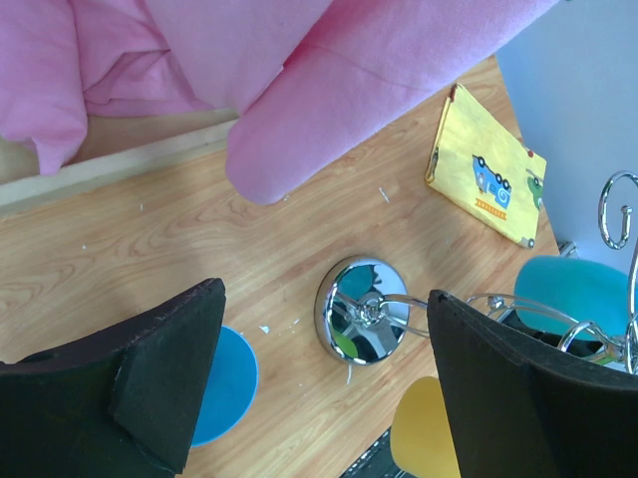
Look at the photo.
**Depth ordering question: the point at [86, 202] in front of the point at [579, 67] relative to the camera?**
yes

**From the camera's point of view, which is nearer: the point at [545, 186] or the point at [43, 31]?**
Going with the point at [43, 31].

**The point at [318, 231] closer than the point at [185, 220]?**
no

